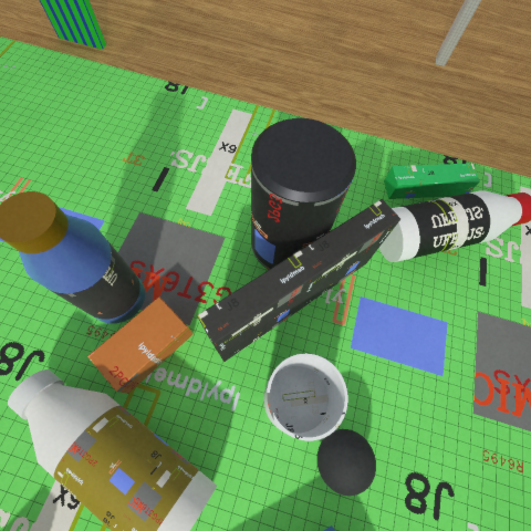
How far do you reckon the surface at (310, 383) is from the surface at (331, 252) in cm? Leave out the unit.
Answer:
10.7
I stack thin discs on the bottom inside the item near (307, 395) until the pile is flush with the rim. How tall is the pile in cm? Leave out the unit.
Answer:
5.0
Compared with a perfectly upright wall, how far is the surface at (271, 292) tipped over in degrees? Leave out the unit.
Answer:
90
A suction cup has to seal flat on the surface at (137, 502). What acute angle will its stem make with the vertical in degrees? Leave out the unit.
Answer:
1
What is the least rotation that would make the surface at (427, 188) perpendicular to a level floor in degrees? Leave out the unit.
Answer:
2
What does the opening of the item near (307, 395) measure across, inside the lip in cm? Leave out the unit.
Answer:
4.8
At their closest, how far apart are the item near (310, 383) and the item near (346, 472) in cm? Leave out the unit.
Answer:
0.6
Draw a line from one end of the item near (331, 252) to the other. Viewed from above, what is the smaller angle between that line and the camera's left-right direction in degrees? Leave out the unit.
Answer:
35
